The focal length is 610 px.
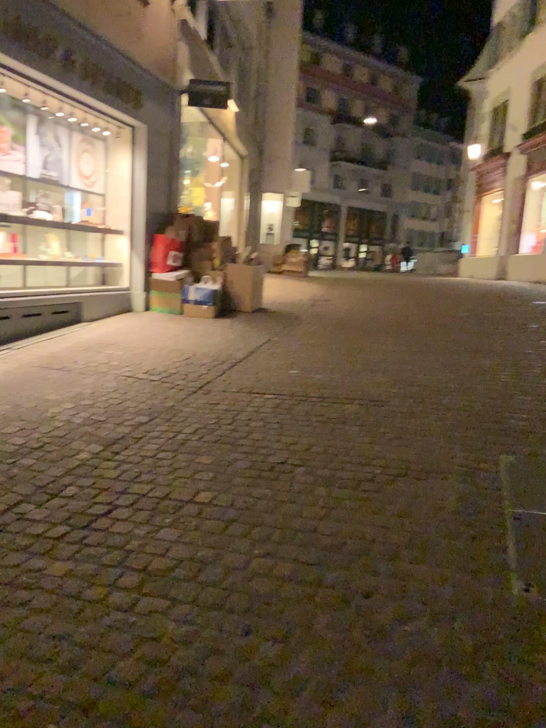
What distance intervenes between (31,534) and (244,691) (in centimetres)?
128

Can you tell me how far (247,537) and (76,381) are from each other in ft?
8.33

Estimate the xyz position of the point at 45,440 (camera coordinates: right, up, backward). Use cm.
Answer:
(-129, -48, -346)

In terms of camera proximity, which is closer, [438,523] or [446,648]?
[446,648]

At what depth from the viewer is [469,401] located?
409 centimetres

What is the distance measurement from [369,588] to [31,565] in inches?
49.5

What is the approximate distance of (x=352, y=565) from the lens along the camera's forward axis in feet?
7.30

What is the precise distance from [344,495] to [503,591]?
34.5 inches

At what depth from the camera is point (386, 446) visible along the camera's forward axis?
3.35m

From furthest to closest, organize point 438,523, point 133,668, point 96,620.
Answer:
point 438,523 > point 96,620 > point 133,668

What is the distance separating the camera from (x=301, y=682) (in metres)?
1.67

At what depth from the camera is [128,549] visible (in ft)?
7.81

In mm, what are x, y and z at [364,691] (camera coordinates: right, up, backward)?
(249, -907, -1639)

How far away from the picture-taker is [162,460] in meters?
3.21

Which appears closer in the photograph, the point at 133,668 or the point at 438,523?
the point at 133,668

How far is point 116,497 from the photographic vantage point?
9.21 ft

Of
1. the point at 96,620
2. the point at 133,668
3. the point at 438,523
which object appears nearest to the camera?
the point at 133,668

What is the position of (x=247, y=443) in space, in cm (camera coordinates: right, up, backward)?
(-14, -50, -343)

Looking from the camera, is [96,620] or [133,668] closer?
[133,668]

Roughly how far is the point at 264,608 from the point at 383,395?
8.15 ft

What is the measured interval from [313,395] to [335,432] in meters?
0.74

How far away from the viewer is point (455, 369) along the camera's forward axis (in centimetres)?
489

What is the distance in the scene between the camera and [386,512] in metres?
2.61
